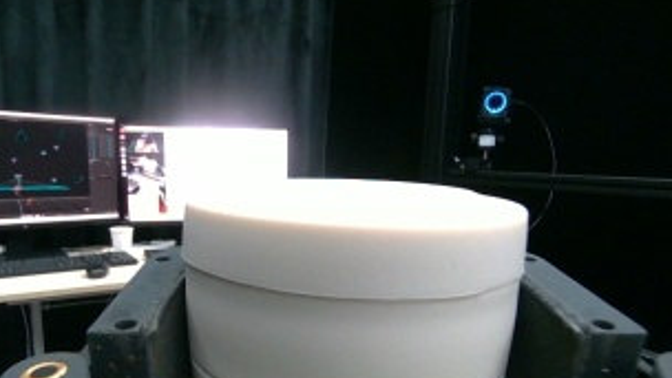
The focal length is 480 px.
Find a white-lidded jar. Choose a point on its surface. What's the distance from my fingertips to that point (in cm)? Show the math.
Where the fingertips would meet: at (332, 284), depth ~ 11.4 cm
White-lidded jar: at (354, 275), depth ~ 5.8 cm
Forward = object depth - fingertip depth = 5.8 - 11.4 = -5.6 cm
Right of the fingertips ~ -0.2 cm
Down from the fingertips ~ -0.5 cm
Total distance = sqrt(forward**2 + right**2 + down**2) = sqrt((-5.6)**2 + (-0.2)**2 + (-0.5)**2) = 5.6 cm
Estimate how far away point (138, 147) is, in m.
1.517
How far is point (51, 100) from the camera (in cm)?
149.3
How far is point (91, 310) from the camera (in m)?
1.551
